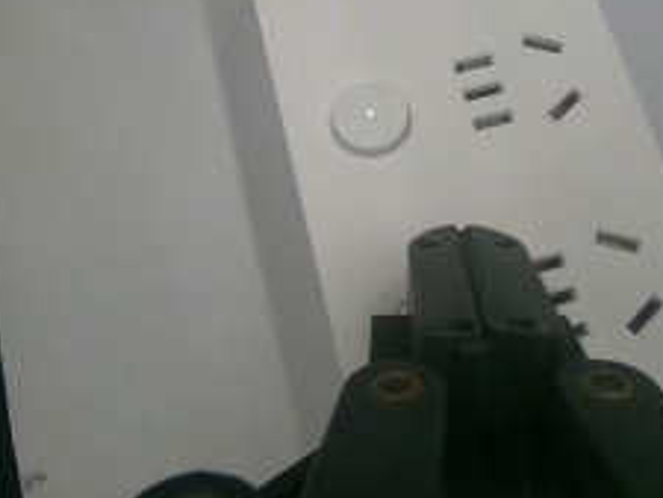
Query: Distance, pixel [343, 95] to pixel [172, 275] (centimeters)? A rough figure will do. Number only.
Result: 6
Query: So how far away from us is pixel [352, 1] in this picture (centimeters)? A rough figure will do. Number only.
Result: 13
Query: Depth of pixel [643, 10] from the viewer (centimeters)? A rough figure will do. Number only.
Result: 16
